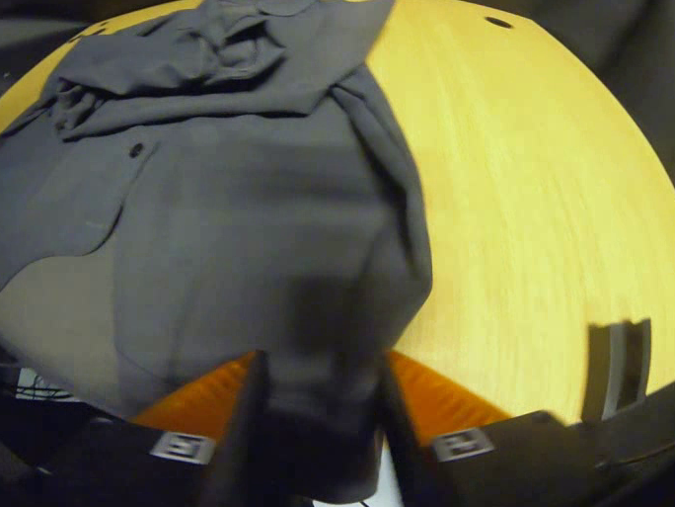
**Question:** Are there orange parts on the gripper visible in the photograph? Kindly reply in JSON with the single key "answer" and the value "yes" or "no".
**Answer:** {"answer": "yes"}

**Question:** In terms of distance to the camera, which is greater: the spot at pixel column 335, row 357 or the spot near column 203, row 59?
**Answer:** The spot near column 203, row 59

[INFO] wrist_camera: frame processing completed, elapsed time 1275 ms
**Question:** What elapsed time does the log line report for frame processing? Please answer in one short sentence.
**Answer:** The reported elapsed time is 1275 ms.

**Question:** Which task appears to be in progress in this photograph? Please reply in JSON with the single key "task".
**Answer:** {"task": "handling or folding a grey piece of cloth on a table"}

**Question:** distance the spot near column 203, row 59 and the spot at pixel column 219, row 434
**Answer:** 10.2 inches

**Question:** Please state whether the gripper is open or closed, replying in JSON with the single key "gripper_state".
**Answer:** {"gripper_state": "open"}

